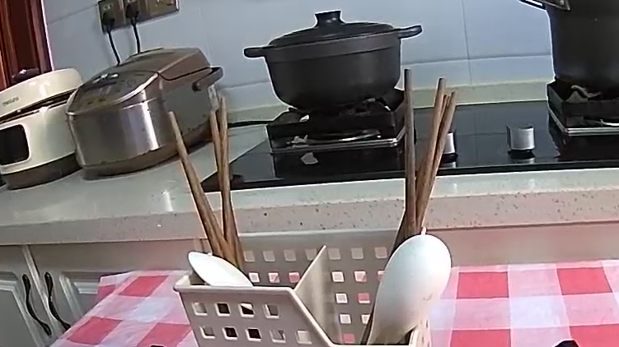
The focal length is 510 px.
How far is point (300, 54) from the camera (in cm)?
74.9
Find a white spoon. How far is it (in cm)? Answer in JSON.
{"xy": [415, 280], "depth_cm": 28.2}
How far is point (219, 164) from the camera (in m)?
0.368
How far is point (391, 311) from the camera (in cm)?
29.3
